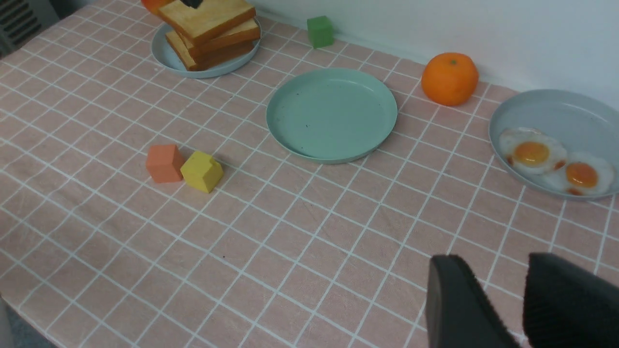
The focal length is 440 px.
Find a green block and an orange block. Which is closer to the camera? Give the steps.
Green block: pixel (319, 24), depth ≈ 70.9 cm
Orange block: pixel (164, 160), depth ≈ 56.4 cm
Comparison: 56.4 < 70.9
Closer: orange block
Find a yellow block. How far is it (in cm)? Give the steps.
Position in the image: (200, 169)
Opposite edges: (187, 160), (216, 183)
Size in the image = √((216 − 187)² + (183 − 160)²) = 37 px
Real size ≈ 4.7 cm
Depth = focal length × real size ÷ size in the image = 440 × 4.7 ÷ 37 = 55.9 cm
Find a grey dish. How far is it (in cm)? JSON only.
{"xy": [574, 119], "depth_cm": 59.9}
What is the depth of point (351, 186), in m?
0.563
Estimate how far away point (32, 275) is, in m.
0.518
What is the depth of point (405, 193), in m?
0.549
